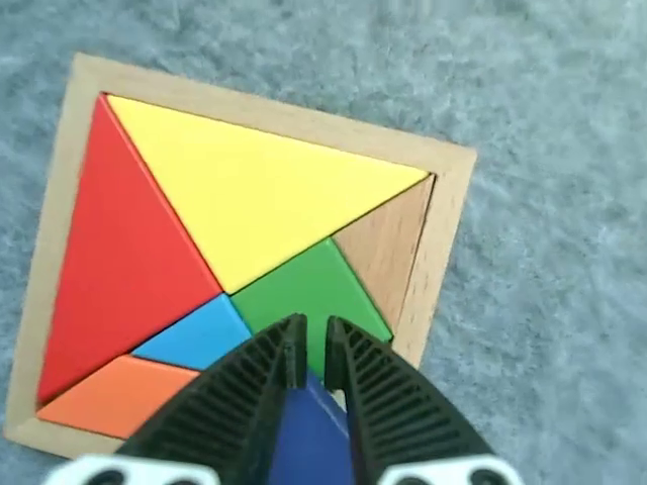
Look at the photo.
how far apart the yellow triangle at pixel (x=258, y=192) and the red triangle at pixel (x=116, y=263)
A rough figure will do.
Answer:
5 centimeters
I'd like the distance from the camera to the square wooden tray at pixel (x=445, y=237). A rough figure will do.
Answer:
13 centimeters
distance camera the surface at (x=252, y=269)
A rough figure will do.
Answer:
13 centimeters
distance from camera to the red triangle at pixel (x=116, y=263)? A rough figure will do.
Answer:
14 centimeters
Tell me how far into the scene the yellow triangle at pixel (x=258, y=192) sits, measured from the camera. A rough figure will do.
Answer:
13 centimeters
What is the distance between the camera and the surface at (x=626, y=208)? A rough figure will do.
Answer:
14 centimeters
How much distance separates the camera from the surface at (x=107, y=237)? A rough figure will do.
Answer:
14 centimeters
